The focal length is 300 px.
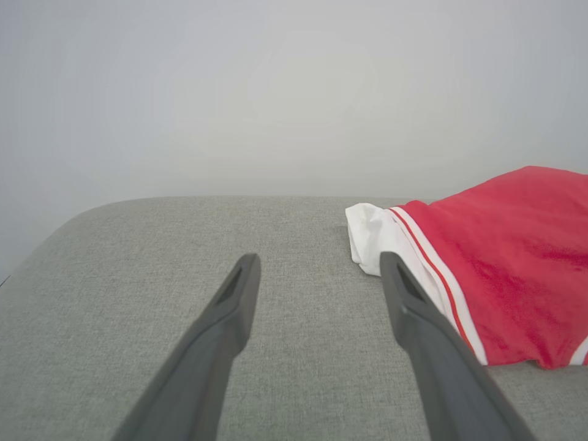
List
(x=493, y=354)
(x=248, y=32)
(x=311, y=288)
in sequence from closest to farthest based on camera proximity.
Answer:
(x=493, y=354), (x=311, y=288), (x=248, y=32)

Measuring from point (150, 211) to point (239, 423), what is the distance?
0.286m

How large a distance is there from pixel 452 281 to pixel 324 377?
12.4cm

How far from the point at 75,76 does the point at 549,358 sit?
2.268 ft

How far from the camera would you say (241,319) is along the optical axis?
0.274ft

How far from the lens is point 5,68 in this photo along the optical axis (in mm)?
494

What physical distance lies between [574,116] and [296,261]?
60.8cm

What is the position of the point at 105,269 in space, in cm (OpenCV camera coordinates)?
(-18.1, 4.8, 30.3)

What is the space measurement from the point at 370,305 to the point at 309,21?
1.371ft

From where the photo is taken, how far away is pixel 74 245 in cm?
34.6

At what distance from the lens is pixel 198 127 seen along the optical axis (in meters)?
0.542

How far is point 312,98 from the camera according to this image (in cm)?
50.5

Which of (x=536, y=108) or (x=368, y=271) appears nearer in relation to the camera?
(x=368, y=271)

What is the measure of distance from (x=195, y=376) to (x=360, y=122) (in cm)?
52.2

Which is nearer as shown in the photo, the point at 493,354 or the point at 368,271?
the point at 493,354

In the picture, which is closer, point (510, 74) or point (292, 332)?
point (292, 332)

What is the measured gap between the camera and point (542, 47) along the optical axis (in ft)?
1.453

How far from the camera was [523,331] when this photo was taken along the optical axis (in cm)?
19.7

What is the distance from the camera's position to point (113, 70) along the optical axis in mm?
493

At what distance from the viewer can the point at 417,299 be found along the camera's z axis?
7.9 centimetres

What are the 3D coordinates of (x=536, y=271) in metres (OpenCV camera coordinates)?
(0.198, 0.041, 0.219)

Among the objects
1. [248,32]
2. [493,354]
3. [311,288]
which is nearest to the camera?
[493,354]

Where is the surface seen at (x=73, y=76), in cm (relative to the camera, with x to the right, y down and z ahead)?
(-34.4, -22.6, 50.1)
